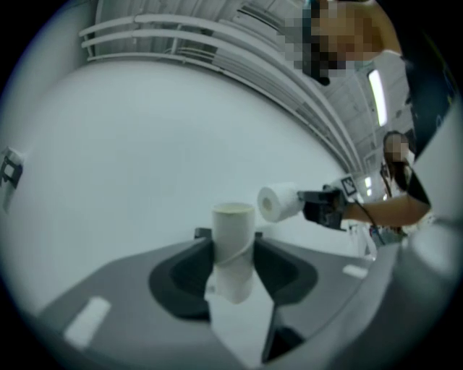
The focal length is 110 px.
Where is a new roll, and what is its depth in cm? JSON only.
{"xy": [278, 201], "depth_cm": 26.5}
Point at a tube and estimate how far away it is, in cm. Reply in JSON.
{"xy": [234, 248], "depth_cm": 8.5}
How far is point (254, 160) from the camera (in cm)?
52.4
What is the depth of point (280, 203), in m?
0.26
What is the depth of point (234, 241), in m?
0.09
